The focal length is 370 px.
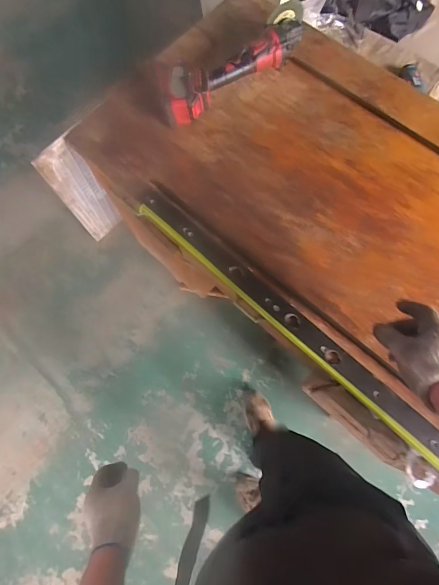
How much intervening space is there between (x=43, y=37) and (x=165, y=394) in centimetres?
193.7

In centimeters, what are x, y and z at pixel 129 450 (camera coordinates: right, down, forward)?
(-34.4, 60.8, 140.6)

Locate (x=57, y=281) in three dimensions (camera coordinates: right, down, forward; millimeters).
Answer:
(-728, -50, 1652)

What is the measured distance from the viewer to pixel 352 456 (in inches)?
53.43

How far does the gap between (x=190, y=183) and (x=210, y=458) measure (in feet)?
3.329

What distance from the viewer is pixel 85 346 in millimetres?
1558

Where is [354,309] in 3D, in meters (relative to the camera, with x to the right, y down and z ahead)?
(0.263, 0.035, 0.716)

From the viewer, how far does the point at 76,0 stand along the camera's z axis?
189.2 cm

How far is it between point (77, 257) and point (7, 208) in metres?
0.379

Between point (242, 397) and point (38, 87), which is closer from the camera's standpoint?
point (242, 397)

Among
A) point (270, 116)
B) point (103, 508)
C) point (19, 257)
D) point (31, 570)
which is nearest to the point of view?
point (103, 508)

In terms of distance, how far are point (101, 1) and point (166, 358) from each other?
1864 mm

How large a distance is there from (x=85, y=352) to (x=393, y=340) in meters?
1.319

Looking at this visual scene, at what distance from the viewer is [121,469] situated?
0.638 m

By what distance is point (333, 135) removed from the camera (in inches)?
33.11

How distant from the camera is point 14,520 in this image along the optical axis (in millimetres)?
1357

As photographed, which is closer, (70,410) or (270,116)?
(270,116)

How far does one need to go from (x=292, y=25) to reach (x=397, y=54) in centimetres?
53.4

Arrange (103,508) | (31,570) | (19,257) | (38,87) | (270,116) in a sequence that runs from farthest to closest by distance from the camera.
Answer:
(38,87) > (19,257) > (31,570) > (270,116) > (103,508)

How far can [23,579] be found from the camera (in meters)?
1.314

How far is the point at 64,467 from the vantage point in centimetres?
140.2

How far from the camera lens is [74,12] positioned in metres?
1.914

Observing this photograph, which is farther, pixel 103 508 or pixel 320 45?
pixel 320 45
